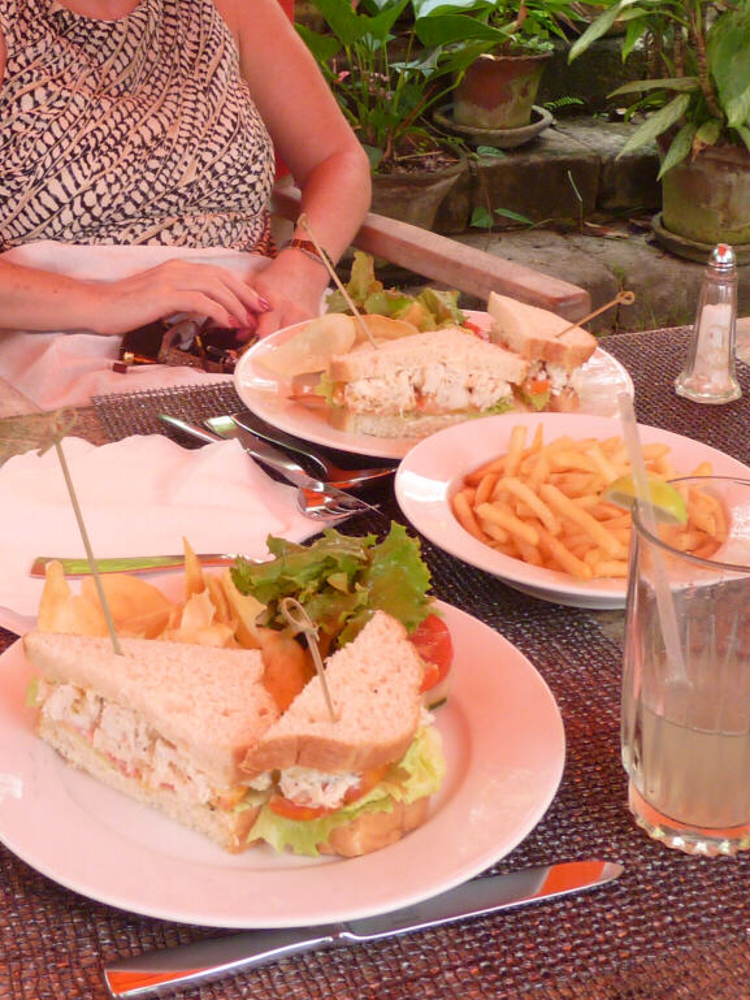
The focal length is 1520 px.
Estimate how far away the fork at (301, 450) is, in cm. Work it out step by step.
Edge pixels: (205, 420), (380, 479)
True size across the view: about 14.7 cm
Apparent size = sqrt((380 - 205)^2 + (479 - 420)^2) = 185 px
Depth = focal length * true size / apparent size = 1520 * 14.7 / 185 = 120.8 cm
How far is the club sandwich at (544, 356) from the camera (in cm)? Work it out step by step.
Edge pixels: (487, 299), (591, 354)
True size across the view: about 10.1 cm
Apparent size = sqrt((591 - 487)^2 + (354 - 299)^2) = 118 px
Depth = focal length * true size / apparent size = 1520 * 10.1 / 118 = 130.1 cm
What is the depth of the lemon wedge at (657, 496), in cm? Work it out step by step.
Edge pixels: (607, 487), (687, 516)
True size across the view: about 4.9 cm
Apparent size = sqrt((687 - 607)^2 + (516 - 487)^2) = 85 px
Depth = focal length * true size / apparent size = 1520 * 4.9 / 85 = 87.6 cm
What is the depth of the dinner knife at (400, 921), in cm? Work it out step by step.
Edge pixels: (105, 986), (617, 863)
True size across the view: about 24.6 cm
Apparent size = sqrt((617 - 105)^2 + (986 - 863)^2) = 527 px
Depth = focal length * true size / apparent size = 1520 * 24.6 / 527 = 71.0 cm
